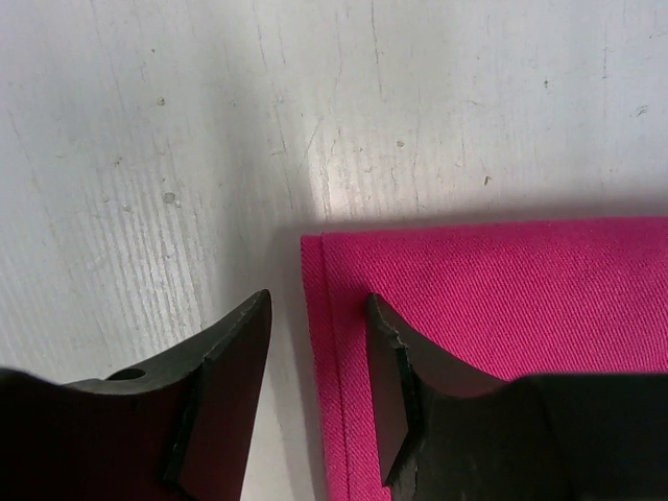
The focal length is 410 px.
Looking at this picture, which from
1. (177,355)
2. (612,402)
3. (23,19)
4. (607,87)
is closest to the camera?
(612,402)

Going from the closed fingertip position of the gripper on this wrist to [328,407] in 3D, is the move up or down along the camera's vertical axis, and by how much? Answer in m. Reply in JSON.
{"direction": "down", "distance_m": 0.042}

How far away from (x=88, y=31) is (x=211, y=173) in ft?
0.20

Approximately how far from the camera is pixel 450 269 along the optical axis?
0.507ft

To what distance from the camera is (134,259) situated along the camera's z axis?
159mm

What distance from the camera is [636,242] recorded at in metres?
0.16

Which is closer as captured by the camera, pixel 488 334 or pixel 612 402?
pixel 612 402

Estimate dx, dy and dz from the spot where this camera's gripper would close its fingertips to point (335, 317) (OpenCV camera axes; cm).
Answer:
(0.7, 0.6, 0.2)

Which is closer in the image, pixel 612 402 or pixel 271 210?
pixel 612 402

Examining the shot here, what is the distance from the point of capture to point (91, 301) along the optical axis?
0.16m

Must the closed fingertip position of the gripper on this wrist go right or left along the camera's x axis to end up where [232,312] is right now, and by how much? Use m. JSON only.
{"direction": "left", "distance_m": 0.024}

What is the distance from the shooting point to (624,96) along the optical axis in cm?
18.1

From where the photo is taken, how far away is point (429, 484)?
2.61 inches

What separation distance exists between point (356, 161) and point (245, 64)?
55 mm

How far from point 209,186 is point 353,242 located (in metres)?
0.06

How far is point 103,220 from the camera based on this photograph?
0.15m

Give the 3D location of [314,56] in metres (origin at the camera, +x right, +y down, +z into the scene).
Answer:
(-0.007, -0.075, 0.153)

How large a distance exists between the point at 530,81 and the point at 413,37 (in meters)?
0.06

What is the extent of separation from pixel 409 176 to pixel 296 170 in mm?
47

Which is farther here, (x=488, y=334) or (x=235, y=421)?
(x=488, y=334)

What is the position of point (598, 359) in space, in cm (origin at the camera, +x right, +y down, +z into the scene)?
(10.9, 4.2, 16.6)

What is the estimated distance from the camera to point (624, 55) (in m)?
0.18

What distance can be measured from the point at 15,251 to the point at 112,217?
37 mm

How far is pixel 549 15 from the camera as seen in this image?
166mm

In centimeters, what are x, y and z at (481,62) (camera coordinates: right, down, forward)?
(6.0, -8.0, 16.6)

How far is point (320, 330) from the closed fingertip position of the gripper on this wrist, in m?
0.01

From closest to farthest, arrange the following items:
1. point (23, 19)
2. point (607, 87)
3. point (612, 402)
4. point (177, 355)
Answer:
point (612, 402) → point (177, 355) → point (23, 19) → point (607, 87)
